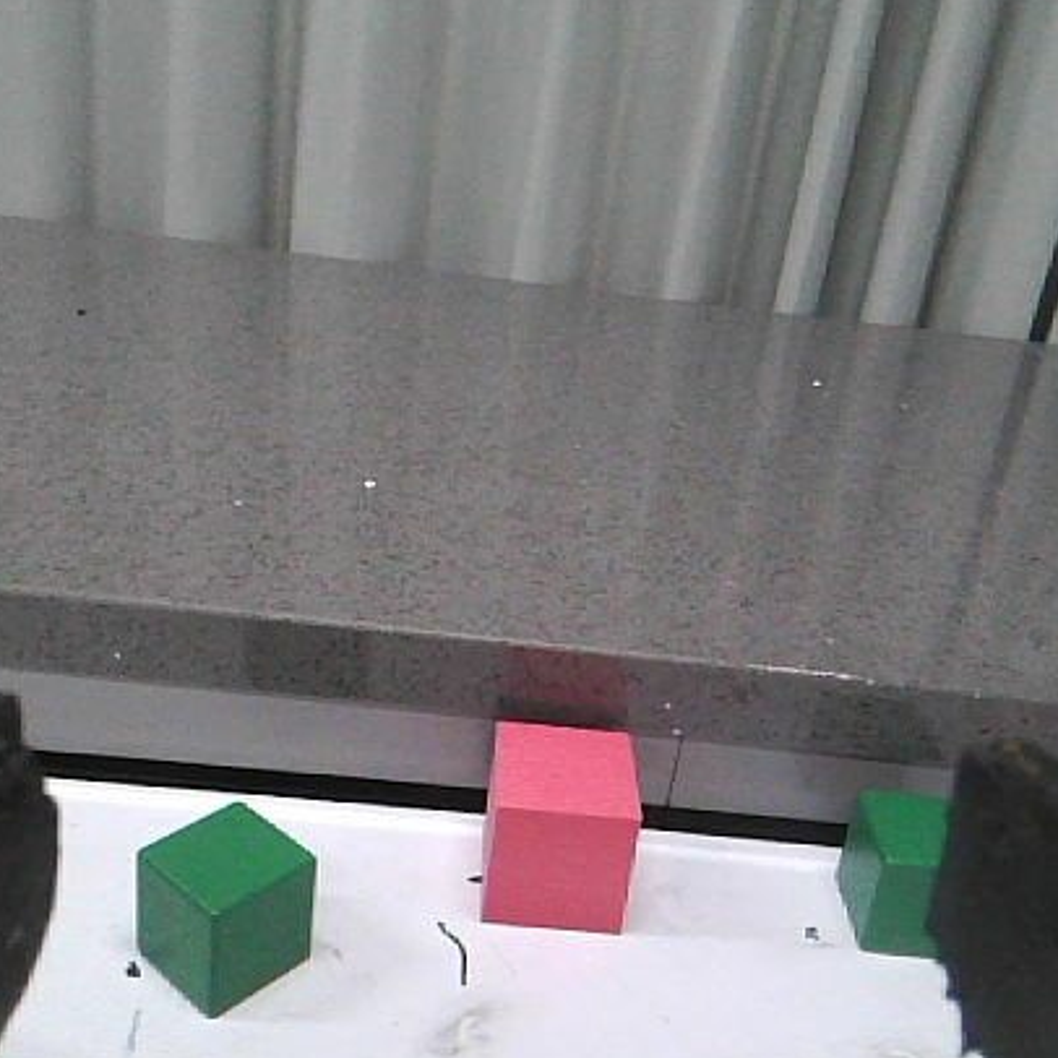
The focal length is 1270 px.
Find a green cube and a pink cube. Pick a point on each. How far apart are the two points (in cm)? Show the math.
Green cube: at (225, 887), depth ≈ 46.1 cm
Pink cube: at (561, 832), depth ≈ 50.9 cm
Difference in the image plane ≈ 12.2 cm
Depth difference = 50.9 − 46.1 = 4.8 cm
Straight-line distance = √(difference in the image plane² + depth difference²) = √(12.2² + 4.8²) = 13.1 cm
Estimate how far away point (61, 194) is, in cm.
110.8
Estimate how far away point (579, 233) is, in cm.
112.9
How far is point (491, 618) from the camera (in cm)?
56.8
